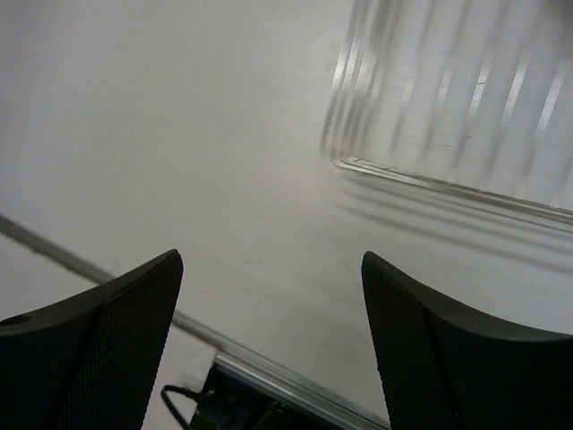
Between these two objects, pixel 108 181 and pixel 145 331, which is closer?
pixel 145 331

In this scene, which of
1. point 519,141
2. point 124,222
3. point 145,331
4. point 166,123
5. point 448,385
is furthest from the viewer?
point 124,222

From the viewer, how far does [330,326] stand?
0.40 m

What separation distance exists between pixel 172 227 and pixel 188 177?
2.59 inches

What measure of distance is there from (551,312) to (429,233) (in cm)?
13.7

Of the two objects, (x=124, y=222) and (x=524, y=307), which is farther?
(x=124, y=222)

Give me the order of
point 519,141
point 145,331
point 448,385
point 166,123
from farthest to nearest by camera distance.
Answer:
1. point 166,123
2. point 519,141
3. point 145,331
4. point 448,385

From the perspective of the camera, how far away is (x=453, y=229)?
356mm

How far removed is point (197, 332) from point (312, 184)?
0.24 metres

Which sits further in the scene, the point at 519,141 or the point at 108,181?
the point at 108,181

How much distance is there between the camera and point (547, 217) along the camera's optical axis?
33.3 cm

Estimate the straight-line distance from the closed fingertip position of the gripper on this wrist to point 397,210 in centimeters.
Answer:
25.2

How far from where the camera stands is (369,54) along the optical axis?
36.1cm

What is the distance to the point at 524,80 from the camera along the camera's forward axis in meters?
0.33

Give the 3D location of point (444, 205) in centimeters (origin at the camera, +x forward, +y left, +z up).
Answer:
(35.6, -16.1, 1.5)

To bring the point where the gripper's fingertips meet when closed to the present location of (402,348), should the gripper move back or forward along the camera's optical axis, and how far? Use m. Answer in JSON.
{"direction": "back", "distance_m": 0.052}

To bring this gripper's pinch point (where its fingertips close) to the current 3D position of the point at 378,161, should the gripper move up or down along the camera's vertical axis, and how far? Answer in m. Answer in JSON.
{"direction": "up", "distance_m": 0.078}

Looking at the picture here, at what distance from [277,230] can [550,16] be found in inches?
13.03

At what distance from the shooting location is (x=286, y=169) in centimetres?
39.5

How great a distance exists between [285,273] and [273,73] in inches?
8.88

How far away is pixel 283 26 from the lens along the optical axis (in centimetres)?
38.2

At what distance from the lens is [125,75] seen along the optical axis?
1.435 feet

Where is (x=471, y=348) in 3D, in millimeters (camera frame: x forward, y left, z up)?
(62, -33, -23)

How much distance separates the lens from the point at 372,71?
0.36 m

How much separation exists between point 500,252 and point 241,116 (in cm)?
31.1

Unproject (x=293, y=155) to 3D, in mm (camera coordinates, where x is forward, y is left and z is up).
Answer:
(392, -7, 72)

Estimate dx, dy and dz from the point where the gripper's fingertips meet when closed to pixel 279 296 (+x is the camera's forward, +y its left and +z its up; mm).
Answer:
(261, 2, -73)
